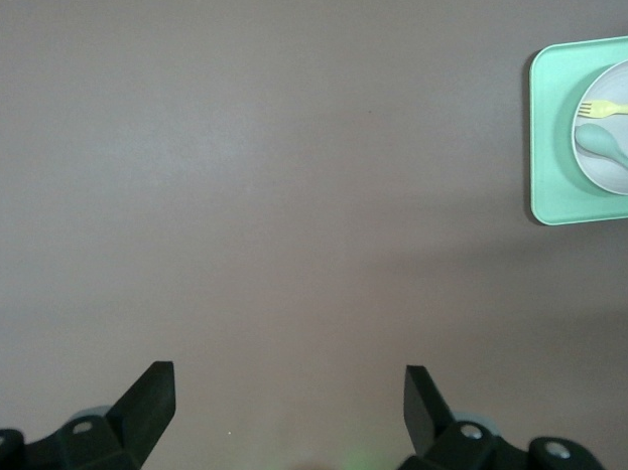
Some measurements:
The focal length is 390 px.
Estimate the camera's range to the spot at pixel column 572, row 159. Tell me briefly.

Approximately 598 millimetres.

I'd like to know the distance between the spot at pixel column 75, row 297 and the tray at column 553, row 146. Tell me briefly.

I'd say 808 millimetres.

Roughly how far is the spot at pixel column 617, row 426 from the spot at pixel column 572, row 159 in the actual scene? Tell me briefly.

Straight line: 475 millimetres.

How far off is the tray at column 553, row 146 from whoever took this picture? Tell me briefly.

The depth is 595 millimetres.

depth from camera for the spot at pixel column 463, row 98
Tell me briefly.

I'd estimate 589 millimetres.

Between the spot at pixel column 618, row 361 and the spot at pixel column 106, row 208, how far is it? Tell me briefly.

I'd say 888 millimetres.

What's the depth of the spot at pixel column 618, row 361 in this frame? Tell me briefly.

Somewhere near 653 millimetres.

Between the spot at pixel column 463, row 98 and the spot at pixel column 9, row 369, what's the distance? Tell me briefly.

That's roughly 882 millimetres.

